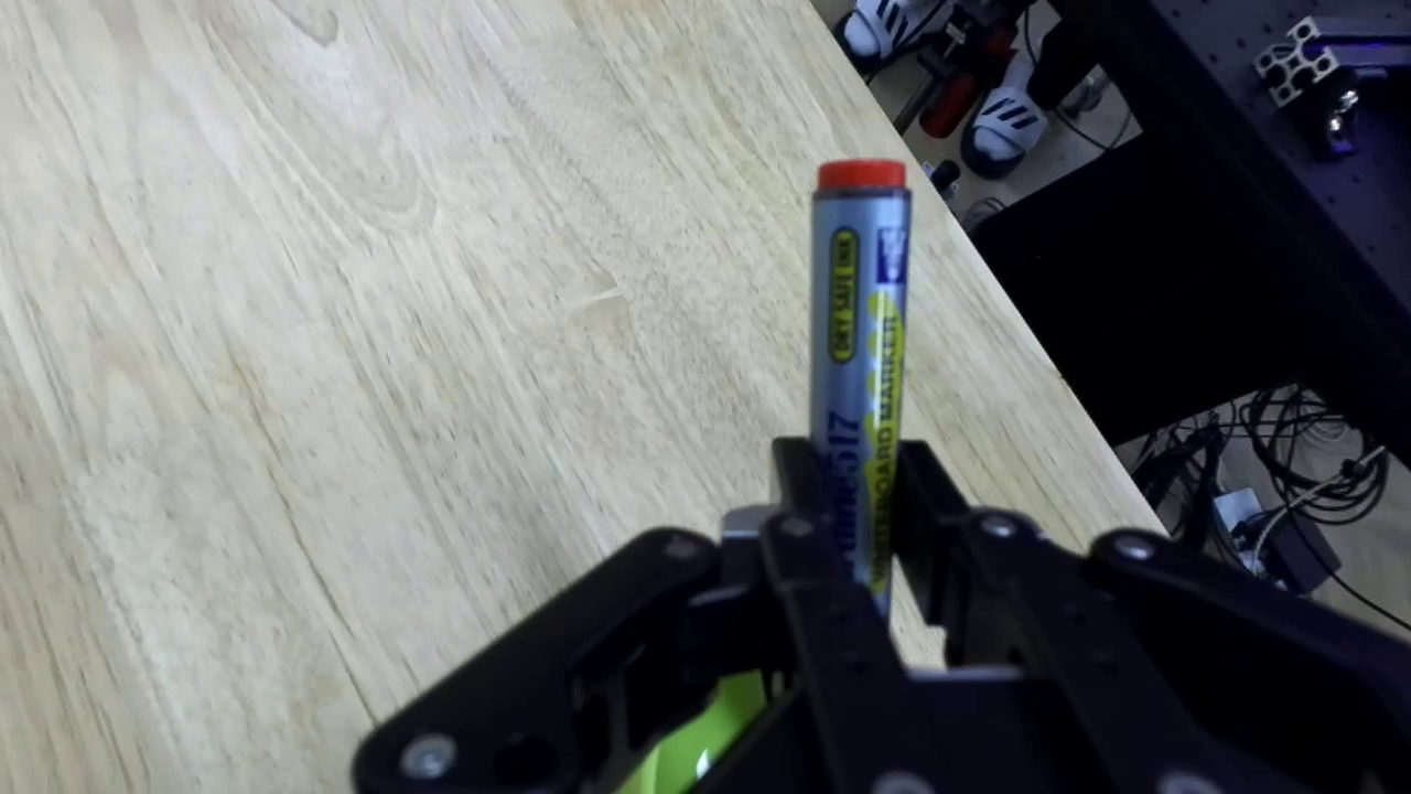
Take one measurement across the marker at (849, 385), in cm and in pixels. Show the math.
Actual size ≈ 1.7 cm
Edges: (811, 383), (901, 388)
Size in pixels = √((901 − 811)² + (388 − 383)²) = 90 px
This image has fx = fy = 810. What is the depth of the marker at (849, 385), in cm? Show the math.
Distance = focal length × actual size ÷ size in pixels = 810 × 1.7 ÷ 90 = 15.3 cm
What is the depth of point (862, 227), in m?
0.147
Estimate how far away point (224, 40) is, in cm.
32.7
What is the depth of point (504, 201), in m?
0.341
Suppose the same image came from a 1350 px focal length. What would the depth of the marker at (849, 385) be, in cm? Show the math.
Distance = focal length × actual size ÷ size in pixels = 1350 × 1.7 ÷ 90 = 25.5 cm
